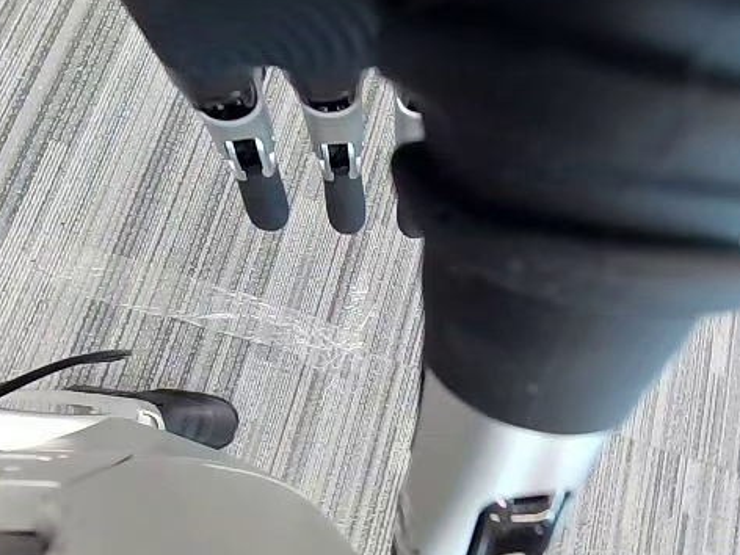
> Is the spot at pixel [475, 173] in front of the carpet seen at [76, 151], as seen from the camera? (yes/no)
Yes.
